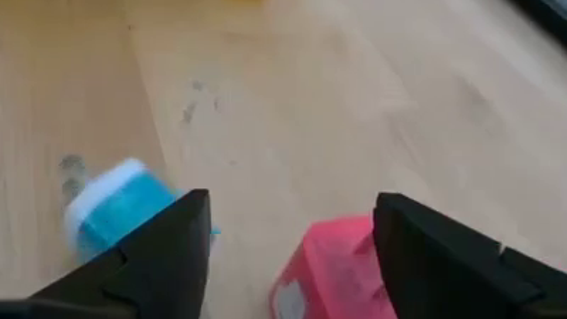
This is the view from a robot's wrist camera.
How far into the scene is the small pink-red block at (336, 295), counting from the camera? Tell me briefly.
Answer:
Estimated at 4.6 inches.
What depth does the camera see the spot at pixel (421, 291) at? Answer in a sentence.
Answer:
The spot at pixel (421, 291) sits about 3.4 inches away.
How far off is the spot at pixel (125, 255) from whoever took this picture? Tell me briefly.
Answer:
About 2.8 inches from the camera.
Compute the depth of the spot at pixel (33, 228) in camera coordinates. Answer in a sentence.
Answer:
The spot at pixel (33, 228) sits about 5.6 inches away.
